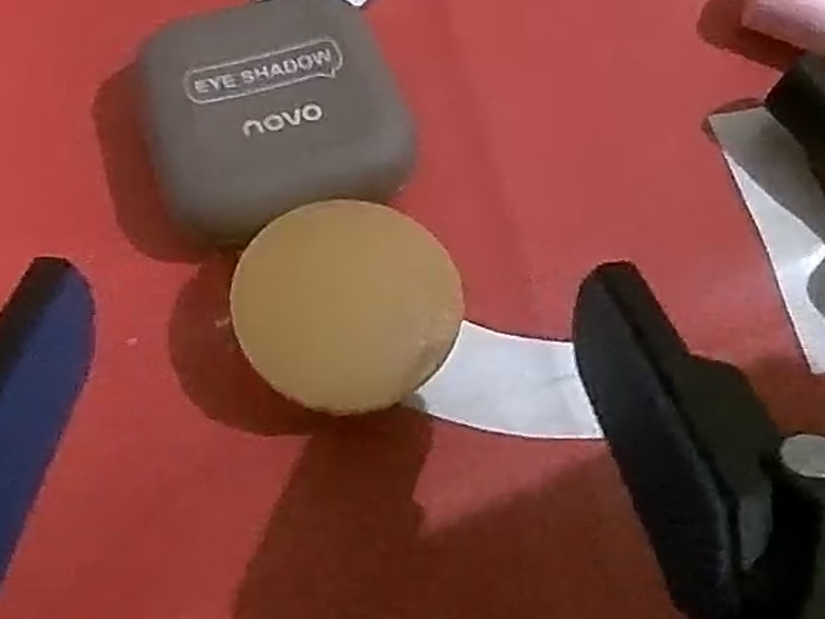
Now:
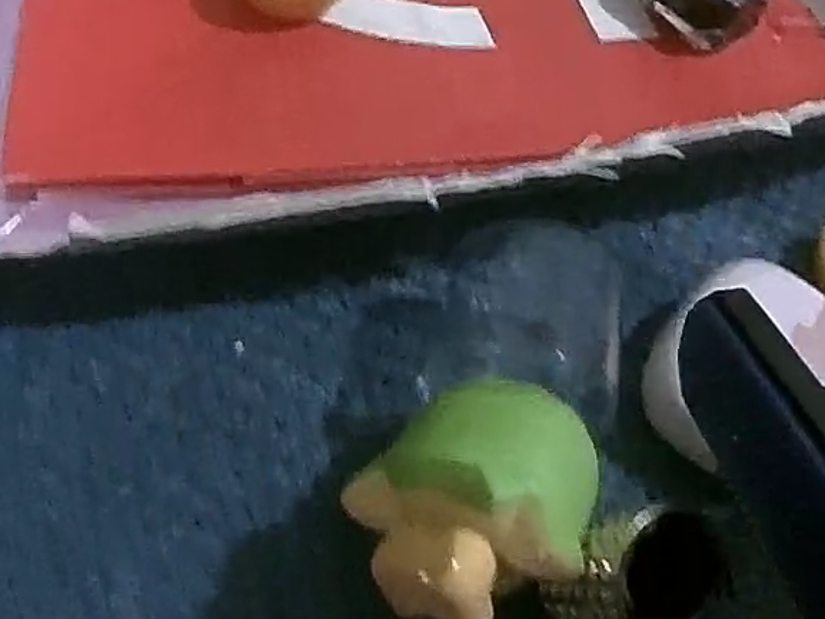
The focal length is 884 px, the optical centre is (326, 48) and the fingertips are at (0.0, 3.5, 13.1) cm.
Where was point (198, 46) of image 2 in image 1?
[195, 466]
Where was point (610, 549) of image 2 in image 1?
out of view
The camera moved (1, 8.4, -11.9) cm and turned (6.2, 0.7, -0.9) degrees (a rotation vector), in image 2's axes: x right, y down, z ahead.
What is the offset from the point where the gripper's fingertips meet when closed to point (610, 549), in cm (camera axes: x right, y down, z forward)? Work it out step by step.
Match in image 1: out of view, so can't triangulate
Depth by eye: about 12.8 cm
Right of the camera: about 4.9 cm
Down from the camera: about 8.6 cm
Offset = (right, down, depth) - fingertips = (4.9, 8.6, 12.8) - (0.0, 3.5, 13.1) = (4.9, 5.1, -0.3) cm
Between the fingers? no
